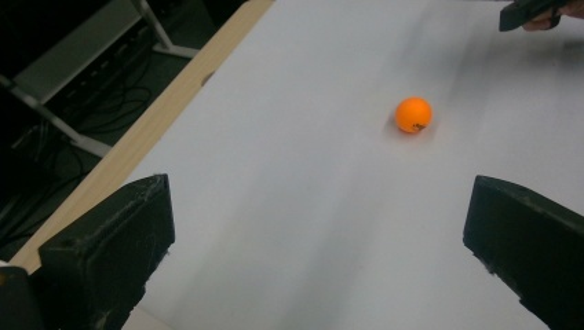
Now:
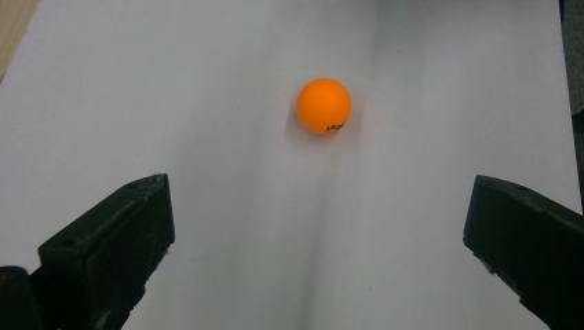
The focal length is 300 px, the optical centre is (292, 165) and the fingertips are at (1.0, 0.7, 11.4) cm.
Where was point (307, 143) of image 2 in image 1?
[397, 138]
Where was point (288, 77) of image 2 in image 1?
[391, 100]
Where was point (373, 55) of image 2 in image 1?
[454, 90]
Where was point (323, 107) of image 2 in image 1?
[412, 112]
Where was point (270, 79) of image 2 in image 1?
[379, 98]
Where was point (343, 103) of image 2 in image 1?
[426, 111]
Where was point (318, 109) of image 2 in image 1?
[409, 113]
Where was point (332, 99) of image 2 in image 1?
[419, 108]
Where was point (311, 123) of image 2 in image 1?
[403, 121]
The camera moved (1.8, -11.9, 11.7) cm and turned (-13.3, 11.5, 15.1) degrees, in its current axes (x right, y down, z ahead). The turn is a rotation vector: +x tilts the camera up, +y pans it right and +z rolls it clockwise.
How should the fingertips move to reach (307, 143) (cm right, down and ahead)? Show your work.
Same point in image 1: (397, 138)
Lens distortion: small
With the camera's turn undone = (397, 138) rotated by (13.3, -11.5, -15.1) degrees = (318, 49)
Disparity in y = 49 − 143 = -94 px
Pixels from centre = 49 − 165 = -116 px
Depth = (focal length × move down − pixels from centre × move ahead) / disparity = (300 × (-11.9) − (-116) × 11.7) / (-94) = (-3570 − (-1357.2)) / (-94) = -2212.8 / (-94) = 23.5 cm
Right of the camera = (x − centre x) × depth / focal length = (307 − 292) × 23.5 / 300 = 1.2 cm
Down from the camera = (y − centre y) × depth / focal length = (143 − 165) × 23.5 / 300 = -1.7 cm
Offset = (right, down, depth) − fingertips = (1.2, -1.7, 23.5) − (1.0, 0.7, 11.4) = (0.2, -2.4, 12.1) cm
Is that point where the fingertips would close? no
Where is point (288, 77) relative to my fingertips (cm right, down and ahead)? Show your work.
Same point in image 1: (391, 100)
Lens distortion: small
With the camera's turn undone = (391, 100) rotated by (13.3, -11.5, -15.1) degrees = (303, 9)
Disparity in y = 9 − 77 = -68 px
Pixels from centre = 9 − 165 = -156 px
Depth = (focal length × move down − pixels from centre × move ahead) / disparity = (300 × (-11.9) − (-156) × 11.7) / (-68) = (-3570 − (-1825.2)) / (-68) = -1744.8 / (-68) = 25.7 cm
Right of the camera = (x − centre x) × depth / focal length = (288 − 292) × 25.7 / 300 = -0.3 cm
Down from the camera = (y − centre y) × depth / focal length = (77 − 165) × 25.7 / 300 = -7.5 cm
Offset = (right, down, depth) − fingertips = (-0.3, -7.5, 25.7) − (1.0, 0.7, 11.4) = (-1.3, -8.2, 14.3) cm
Is that point where the fingertips would close? no
